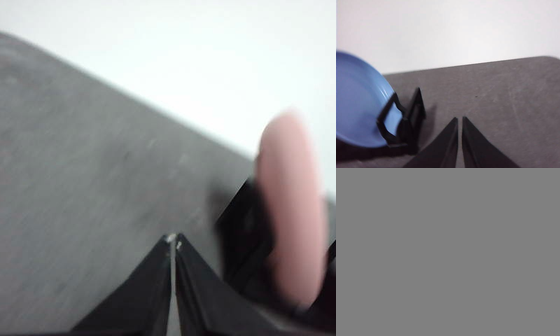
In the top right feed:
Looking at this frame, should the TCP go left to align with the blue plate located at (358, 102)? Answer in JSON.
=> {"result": true}
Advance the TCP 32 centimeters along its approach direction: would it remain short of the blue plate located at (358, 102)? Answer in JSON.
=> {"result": false}
